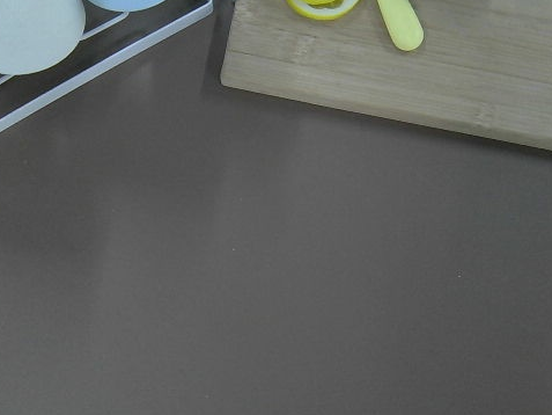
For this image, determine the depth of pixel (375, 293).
Approximately 15.0 in
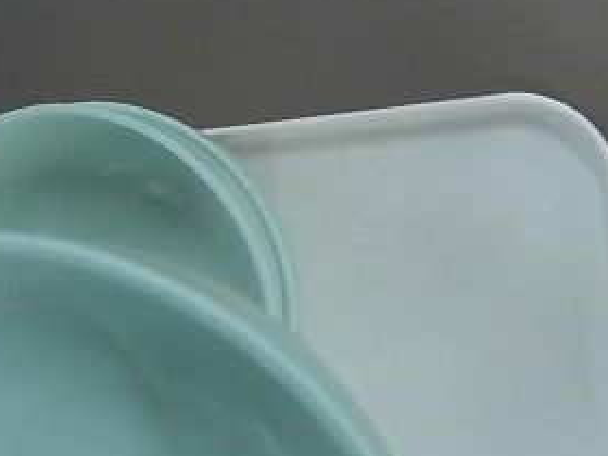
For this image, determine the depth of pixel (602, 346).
Approximately 13.8 in
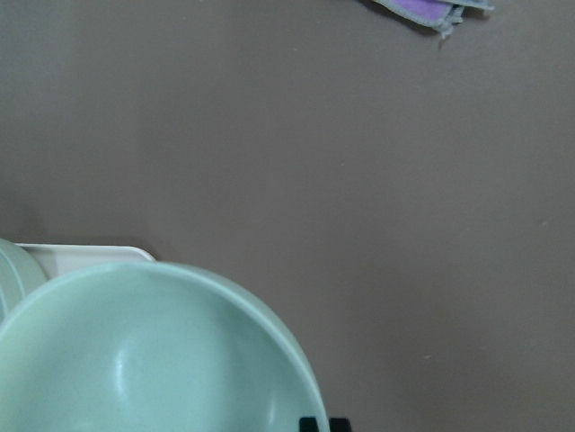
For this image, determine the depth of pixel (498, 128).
Approximately 12.6 in
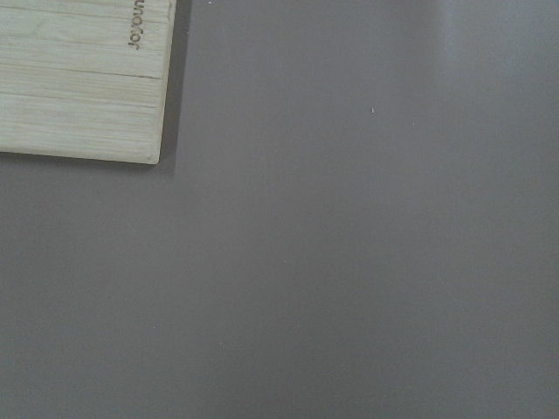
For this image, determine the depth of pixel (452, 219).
Approximately 13.2 in
